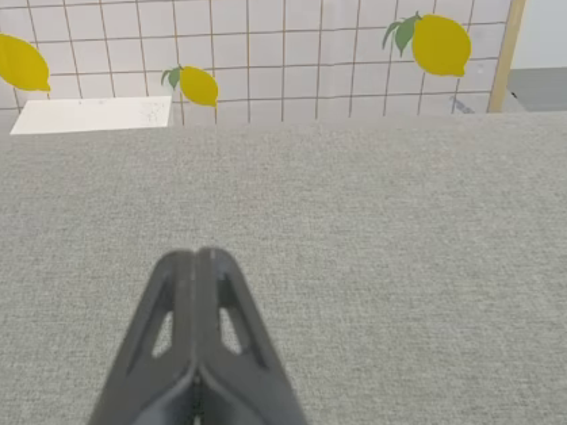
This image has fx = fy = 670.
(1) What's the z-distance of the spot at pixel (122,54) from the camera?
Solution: 0.921 m
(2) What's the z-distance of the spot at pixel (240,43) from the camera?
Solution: 0.929 m
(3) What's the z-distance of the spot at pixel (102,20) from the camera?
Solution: 0.889 m
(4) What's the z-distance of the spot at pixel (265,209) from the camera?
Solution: 0.361 m
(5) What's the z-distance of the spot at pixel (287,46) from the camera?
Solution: 0.939 m
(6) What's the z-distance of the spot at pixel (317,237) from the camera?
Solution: 0.341 m
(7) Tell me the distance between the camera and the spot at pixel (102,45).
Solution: 0.911 m
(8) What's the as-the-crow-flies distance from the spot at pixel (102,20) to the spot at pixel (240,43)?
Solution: 0.195 m
